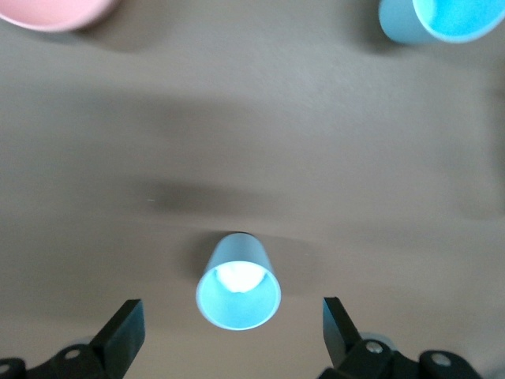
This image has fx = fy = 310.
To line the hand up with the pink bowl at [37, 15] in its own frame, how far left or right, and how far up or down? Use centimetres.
16.8 centimetres to the left; 19.4 centimetres up.
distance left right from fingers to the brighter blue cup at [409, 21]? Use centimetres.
12.9 centimetres to the right.
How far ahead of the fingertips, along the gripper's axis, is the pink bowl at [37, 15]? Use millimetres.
113 millimetres.
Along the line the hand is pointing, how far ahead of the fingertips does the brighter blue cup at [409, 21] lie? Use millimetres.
87 millimetres.
